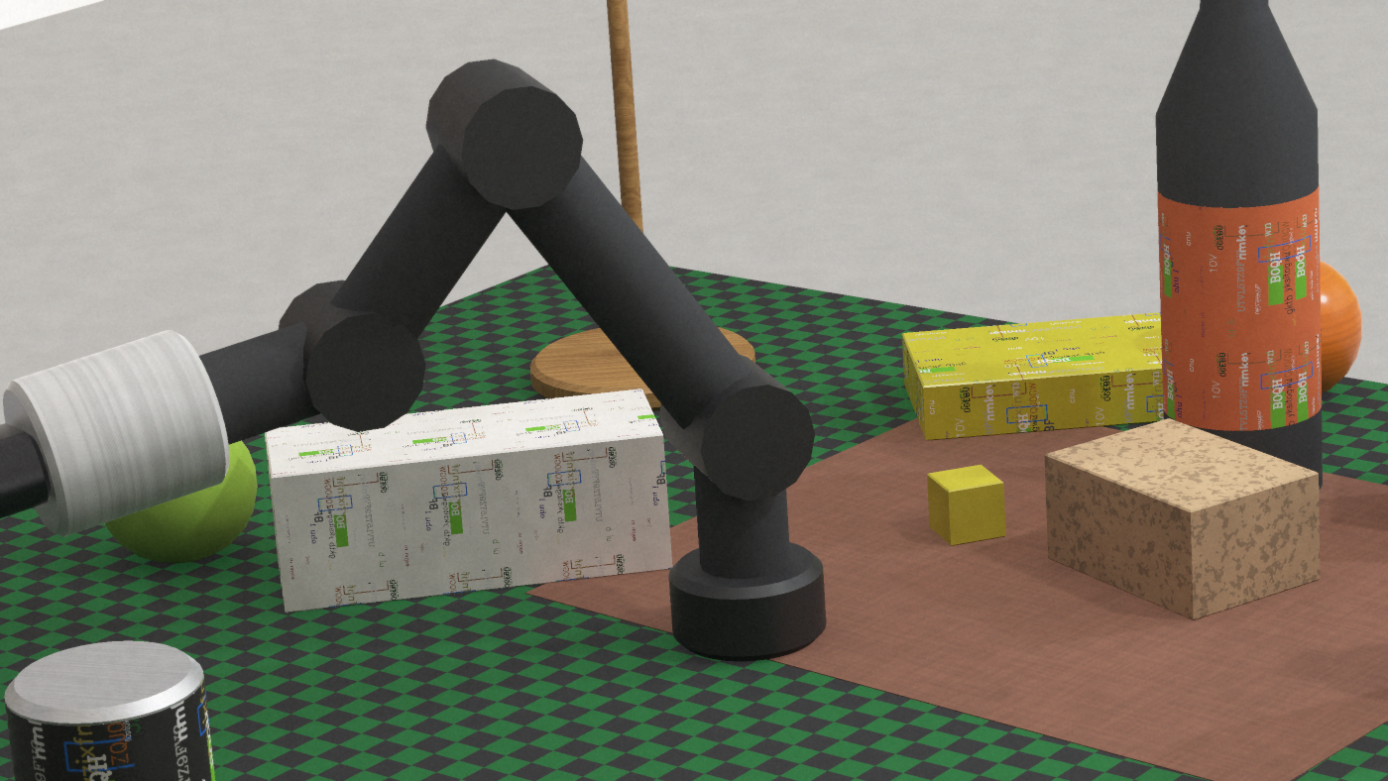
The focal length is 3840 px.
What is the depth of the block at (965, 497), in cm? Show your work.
Physical size ≈ 3.7 cm
Edges: (964, 466), (968, 542)
Size in the image = sqrt((968 - 964)^2 + (542 - 466)^2) = 76 px
Distance = focal length * physical size / size in the image = 3840 * 3.7 / 76 = 186.9 cm
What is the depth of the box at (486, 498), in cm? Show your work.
Physical size ≈ 18.3 cm
Edges: (273, 521), (666, 479)
Size in the image = sqrt((666 - 273)^2 + (521 - 479)^2) = 395 px
Distance = focal length * physical size / size in the image = 3840 * 18.3 / 395 = 177.9 cm
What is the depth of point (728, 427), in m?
1.660
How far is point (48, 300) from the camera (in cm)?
532.2
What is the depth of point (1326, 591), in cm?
173.0
